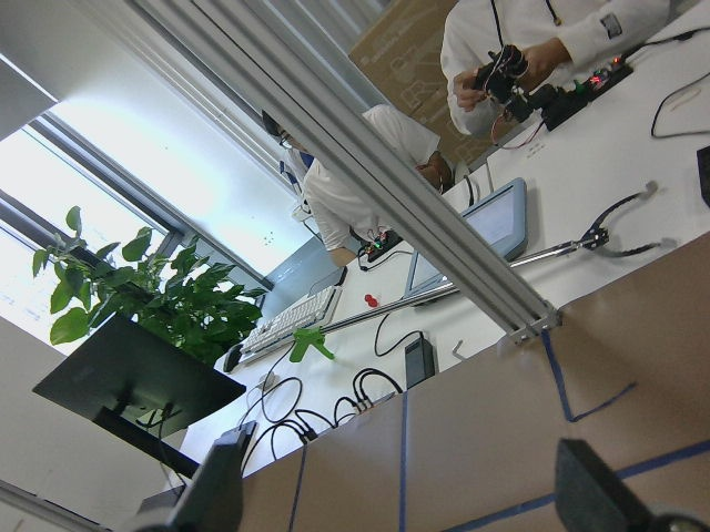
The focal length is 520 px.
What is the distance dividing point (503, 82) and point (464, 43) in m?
0.376

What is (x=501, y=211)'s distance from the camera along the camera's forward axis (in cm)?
100.4

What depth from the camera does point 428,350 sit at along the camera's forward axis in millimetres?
927

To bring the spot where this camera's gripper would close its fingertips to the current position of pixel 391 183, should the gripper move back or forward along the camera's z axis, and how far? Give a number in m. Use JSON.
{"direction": "forward", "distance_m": 0.389}

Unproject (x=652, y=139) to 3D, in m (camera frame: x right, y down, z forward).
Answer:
(0.496, -0.213, 0.863)

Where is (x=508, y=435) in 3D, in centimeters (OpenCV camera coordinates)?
(17.7, 19.8, 60.3)

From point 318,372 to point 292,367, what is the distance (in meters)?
0.148

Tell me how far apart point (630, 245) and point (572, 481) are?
71.1 cm

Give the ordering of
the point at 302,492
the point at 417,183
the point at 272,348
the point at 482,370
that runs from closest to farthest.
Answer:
the point at 417,183
the point at 482,370
the point at 302,492
the point at 272,348

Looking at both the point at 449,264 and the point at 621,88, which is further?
the point at 621,88

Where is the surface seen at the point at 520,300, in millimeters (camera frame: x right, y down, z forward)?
(200, 43, 633)

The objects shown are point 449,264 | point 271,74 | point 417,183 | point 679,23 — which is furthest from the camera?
point 679,23

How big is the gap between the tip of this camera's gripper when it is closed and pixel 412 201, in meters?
0.422

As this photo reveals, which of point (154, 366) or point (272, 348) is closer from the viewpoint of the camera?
point (154, 366)

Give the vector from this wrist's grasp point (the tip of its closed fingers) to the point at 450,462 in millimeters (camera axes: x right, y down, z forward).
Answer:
(105, 188, 482)

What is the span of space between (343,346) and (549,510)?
0.724 meters

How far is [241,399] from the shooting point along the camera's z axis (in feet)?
4.717

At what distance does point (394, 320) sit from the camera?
110.8 centimetres

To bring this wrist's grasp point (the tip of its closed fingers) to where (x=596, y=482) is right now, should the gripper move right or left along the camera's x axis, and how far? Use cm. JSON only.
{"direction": "right", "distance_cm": 4.4}

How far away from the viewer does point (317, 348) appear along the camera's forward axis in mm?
1171

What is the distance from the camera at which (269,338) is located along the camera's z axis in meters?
1.489

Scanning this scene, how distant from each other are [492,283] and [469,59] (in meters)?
1.068

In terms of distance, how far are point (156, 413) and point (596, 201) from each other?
1.059m

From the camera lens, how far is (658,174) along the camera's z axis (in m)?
0.800

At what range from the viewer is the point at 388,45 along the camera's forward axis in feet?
9.074

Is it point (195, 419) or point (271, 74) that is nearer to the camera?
point (271, 74)

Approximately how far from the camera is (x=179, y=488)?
1249 mm
